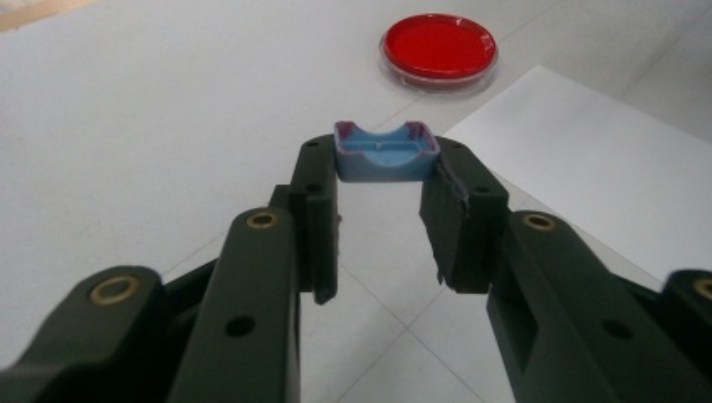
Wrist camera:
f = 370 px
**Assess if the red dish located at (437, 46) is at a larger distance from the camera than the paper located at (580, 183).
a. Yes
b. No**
a.

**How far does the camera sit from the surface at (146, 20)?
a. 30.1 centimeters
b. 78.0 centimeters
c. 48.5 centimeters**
a.

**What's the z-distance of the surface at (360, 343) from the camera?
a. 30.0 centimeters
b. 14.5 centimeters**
b.

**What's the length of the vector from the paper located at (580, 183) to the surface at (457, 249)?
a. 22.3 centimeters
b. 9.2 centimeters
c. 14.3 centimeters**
c.

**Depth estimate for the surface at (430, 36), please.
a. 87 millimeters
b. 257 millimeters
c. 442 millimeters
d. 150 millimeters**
b.

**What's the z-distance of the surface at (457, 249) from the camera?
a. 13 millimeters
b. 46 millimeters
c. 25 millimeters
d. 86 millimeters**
d.

